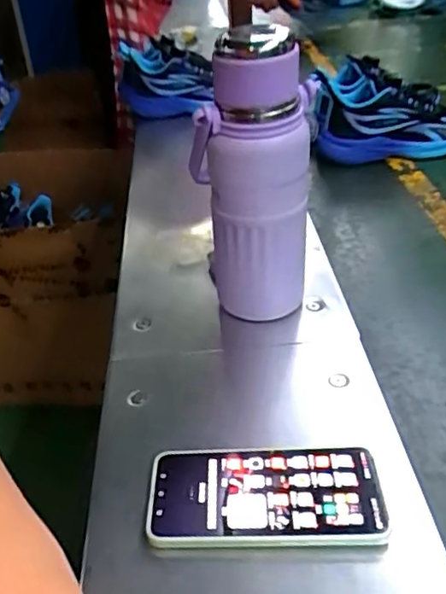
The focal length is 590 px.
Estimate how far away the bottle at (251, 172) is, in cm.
53.4
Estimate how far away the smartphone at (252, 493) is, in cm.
41.4
